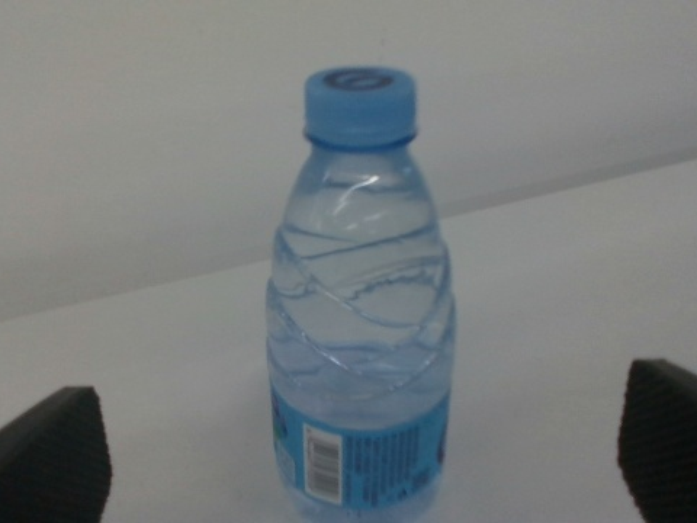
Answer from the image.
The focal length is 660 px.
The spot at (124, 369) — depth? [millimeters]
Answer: That's 343 mm.
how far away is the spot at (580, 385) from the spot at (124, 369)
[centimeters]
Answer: Best guess: 23.1 cm.
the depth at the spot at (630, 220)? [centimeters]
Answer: Close to 45.7 cm.
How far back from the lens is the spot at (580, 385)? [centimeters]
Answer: The camera is 32.3 cm from the spot at (580, 385).
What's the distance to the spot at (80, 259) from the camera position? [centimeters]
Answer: Estimated at 43.0 cm.
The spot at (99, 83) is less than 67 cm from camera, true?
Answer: yes
